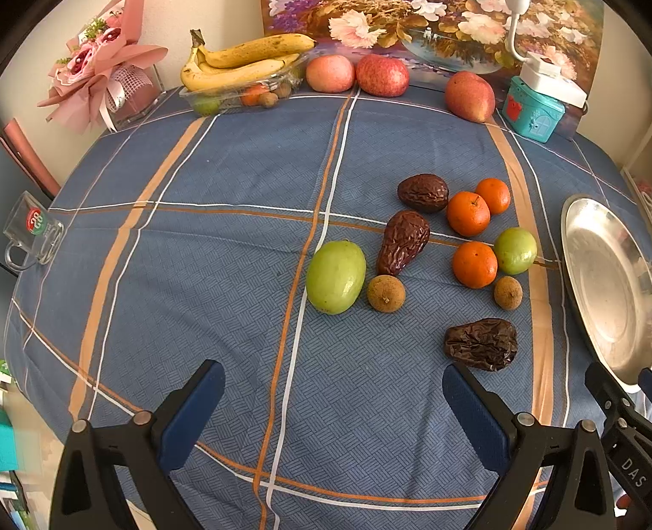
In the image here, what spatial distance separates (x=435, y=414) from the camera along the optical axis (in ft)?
0.464

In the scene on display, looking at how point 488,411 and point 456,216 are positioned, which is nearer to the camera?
point 488,411

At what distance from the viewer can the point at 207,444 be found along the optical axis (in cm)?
13.8

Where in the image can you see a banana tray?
(237,70)

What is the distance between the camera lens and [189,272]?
0.202 metres

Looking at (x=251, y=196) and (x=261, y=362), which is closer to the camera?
(x=261, y=362)

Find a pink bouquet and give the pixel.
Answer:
(100,70)

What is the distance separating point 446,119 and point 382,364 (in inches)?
12.27

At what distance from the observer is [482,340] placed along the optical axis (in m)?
0.141

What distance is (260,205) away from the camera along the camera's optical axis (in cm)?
22.9

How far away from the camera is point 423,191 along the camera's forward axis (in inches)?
7.78

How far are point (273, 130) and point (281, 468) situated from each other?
13.11 inches

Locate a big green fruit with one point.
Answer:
(336, 276)

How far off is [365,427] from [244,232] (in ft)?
0.582

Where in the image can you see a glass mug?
(34, 236)

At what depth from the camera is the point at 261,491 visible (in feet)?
0.399

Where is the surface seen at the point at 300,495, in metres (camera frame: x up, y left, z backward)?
(-0.148, 0.018, -0.121)

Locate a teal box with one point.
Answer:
(533, 112)

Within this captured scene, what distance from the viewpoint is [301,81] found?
0.323 meters

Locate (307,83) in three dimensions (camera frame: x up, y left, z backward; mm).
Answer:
(289, 30, -343)

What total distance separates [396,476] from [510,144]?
0.385 meters

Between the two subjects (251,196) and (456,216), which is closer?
(456,216)
